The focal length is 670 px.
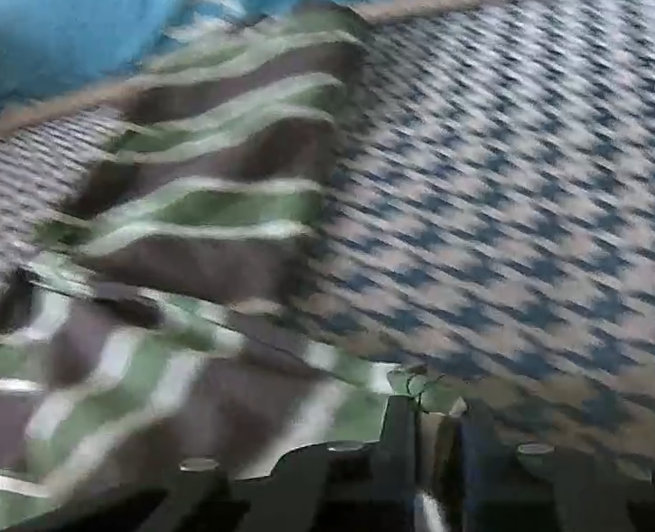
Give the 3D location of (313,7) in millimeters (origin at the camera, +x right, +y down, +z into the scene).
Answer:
(-13, -164, 411)

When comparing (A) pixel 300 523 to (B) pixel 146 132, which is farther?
(B) pixel 146 132

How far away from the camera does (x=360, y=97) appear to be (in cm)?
37.7

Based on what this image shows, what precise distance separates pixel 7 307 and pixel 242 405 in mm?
161

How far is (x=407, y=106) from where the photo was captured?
0.352 metres

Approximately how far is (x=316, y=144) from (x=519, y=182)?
110mm

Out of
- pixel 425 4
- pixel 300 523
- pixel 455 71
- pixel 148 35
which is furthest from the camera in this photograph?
pixel 148 35

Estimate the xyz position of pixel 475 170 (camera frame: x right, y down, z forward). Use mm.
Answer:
(65, -42, 290)

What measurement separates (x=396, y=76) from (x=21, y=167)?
1.034ft

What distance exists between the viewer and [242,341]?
0.246 metres

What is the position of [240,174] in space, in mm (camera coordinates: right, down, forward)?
(-43, -44, 329)

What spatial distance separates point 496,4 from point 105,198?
0.284 metres

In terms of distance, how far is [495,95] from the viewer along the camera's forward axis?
334mm

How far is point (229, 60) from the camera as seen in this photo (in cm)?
41.7

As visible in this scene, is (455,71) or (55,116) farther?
(55,116)

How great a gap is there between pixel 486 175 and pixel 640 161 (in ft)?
0.220

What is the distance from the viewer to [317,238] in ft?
0.964

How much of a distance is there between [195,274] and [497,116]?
0.532 ft

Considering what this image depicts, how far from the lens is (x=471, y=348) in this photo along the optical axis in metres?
0.217

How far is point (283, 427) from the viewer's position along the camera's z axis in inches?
8.55

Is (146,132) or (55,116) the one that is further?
(55,116)

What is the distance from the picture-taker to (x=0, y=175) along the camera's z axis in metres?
0.513

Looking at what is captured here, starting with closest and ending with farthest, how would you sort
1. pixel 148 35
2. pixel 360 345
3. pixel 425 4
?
pixel 360 345 → pixel 425 4 → pixel 148 35
